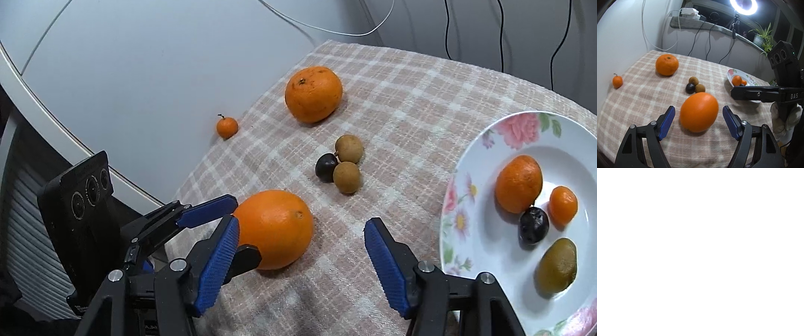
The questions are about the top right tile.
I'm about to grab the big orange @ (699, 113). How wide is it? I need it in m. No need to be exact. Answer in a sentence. The width of the big orange @ (699, 113) is 0.06 m.
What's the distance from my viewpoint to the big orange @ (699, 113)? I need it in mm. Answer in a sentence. The big orange @ (699, 113) has a depth from the camera of 108 mm.
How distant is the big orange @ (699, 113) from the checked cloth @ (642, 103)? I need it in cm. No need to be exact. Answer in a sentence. From the checked cloth @ (642, 103) to the big orange @ (699, 113) it is 13 cm.
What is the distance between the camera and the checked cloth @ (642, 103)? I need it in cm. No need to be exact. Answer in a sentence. From where the picture was taken, the checked cloth @ (642, 103) is about 14 cm away.
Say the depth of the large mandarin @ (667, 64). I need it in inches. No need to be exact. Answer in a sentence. Along the camera's viewing axis, the large mandarin @ (667, 64) is 8 in out.
